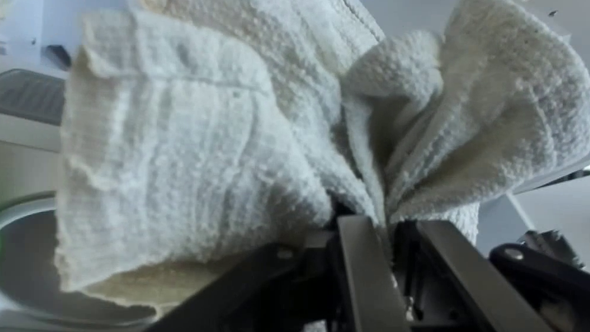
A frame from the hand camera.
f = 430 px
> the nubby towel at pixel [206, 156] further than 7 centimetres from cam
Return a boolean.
true
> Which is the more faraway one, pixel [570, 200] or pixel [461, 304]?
Farther: pixel [570, 200]
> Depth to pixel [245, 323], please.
I'd say 9 centimetres.
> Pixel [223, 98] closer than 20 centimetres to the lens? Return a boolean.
true
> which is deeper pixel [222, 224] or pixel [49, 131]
The more distant is pixel [49, 131].
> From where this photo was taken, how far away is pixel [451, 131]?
It's 13 centimetres away.
